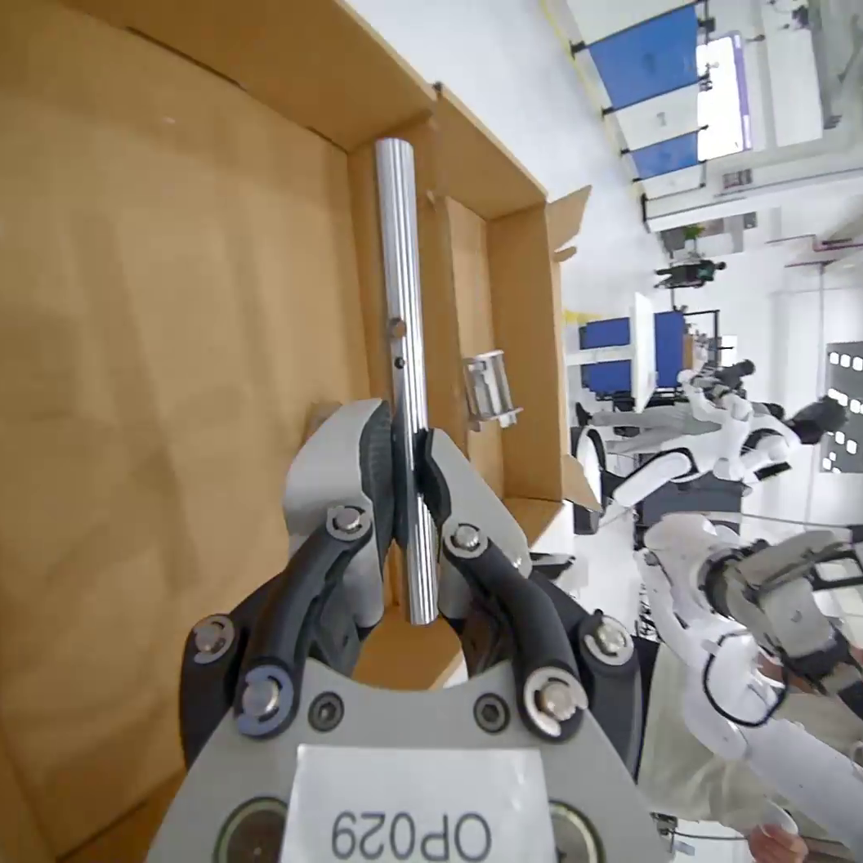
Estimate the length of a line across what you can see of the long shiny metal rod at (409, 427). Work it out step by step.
Physical size ≈ 15.9 cm
Endpoints: (392, 137), (422, 625)
Size in the image = √((422 − 392)² + (625 − 137)²) = 489 px
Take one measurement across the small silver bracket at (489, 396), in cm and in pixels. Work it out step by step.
Physical size ≈ 5.8 cm
Endpoints: (477, 354), (497, 422)
Size in the image = √((497 − 477)² + (422 − 354)²) = 71 px
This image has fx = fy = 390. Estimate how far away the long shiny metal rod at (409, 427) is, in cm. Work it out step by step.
Distance from the camera = focal length × physical size ÷ size in the image = 390 × 15.9 ÷ 489 = 12.7 cm
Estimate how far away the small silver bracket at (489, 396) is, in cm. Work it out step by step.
Distance from the camera = focal length × physical size ÷ size in the image = 390 × 5.8 ÷ 71 = 31.9 cm
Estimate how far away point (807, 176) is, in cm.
409.0
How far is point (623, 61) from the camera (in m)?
3.013
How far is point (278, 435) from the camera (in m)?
0.205
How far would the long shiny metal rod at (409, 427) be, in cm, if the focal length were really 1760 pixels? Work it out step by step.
Distance from the camera = focal length × physical size ÷ size in the image = 1760 × 15.9 ÷ 489 = 57.2 cm
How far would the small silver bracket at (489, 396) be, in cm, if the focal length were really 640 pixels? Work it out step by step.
Distance from the camera = focal length × physical size ÷ size in the image = 640 × 5.8 ÷ 71 = 52.3 cm
